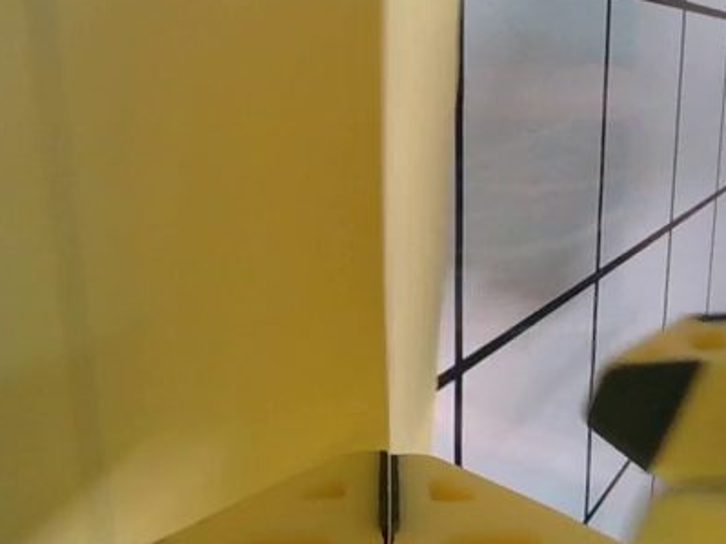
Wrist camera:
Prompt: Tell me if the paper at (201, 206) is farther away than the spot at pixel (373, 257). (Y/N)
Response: N

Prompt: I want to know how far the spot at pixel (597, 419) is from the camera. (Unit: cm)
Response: 16

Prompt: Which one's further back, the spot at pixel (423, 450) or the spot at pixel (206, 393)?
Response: spot at pixel (423, 450)

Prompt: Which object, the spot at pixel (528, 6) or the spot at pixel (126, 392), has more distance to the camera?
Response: spot at pixel (528, 6)

